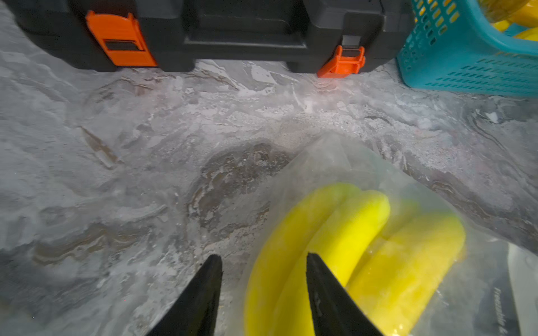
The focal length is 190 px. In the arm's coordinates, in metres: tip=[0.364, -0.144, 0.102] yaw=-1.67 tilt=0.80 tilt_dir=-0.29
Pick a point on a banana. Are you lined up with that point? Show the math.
Banana: pixel (344, 236)
Where the gripper would land if lowered vertically: (247, 245)
Error right in the image ≈ 0.053 m
Error up in the image ≈ 0.011 m
Image right, in the arm's axes = (cos(yaw), sin(yaw)) = (cos(-1.67), sin(-1.67)) = (-0.099, -0.995)
Image up, in the arm's axes = (-sin(yaw), cos(yaw)) = (0.995, -0.099)
Move = error right × image right + error up × image up = 0.053 × (-0.099, -0.995) + 0.011 × (0.995, -0.099) = (0.006, -0.054) m
Goal = tip + move = (0.364, -0.144) + (0.006, -0.054) = (0.370, -0.198) m
Length of the move = √(0.006² + (-0.054)²) = 0.054 m
Lined up (within 0.02 m)? 0.054 ≥ 0.02, so no
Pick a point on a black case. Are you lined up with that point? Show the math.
Black case: pixel (294, 32)
Where the gripper would land if lowered vertically: (247, 245)
Error right in the image ≈ 0.039 m
Error up in the image ≈ 0.199 m
Image right, in the arm's axes = (cos(yaw), sin(yaw)) = (cos(-1.67), sin(-1.67)) = (-0.099, -0.995)
Image up, in the arm's axes = (-sin(yaw), cos(yaw)) = (0.995, -0.099)
Move = error right × image right + error up × image up = 0.039 × (-0.099, -0.995) + 0.199 × (0.995, -0.099) = (0.194, -0.059) m
Goal = tip + move = (0.364, -0.144) + (0.194, -0.059) = (0.558, -0.203) m
Length of the move = √(0.194² + (-0.059)²) = 0.203 m
Lined up (within 0.02 m)? 0.203 ≥ 0.02, so no
